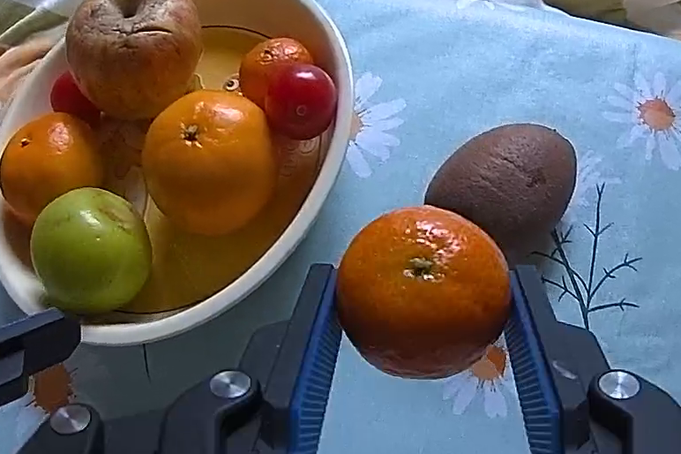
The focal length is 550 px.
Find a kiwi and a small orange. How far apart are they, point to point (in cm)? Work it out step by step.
Kiwi: pixel (512, 177), depth ≈ 19.2 cm
Small orange: pixel (424, 282), depth ≈ 10.0 cm
Offset in the image plane ≈ 3.6 cm
Depth offset = 19.2 - 10.0 = 9.2 cm
Straight-line distance = √(offset in the image plane² + depth offset²) = √(3.6² + 9.2²) = 9.9 cm
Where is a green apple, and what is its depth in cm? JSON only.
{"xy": [91, 250], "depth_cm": 17.1}
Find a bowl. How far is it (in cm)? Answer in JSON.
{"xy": [243, 6], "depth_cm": 27.1}
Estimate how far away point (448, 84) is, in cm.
26.0
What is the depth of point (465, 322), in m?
0.099
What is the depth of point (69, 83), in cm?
24.0
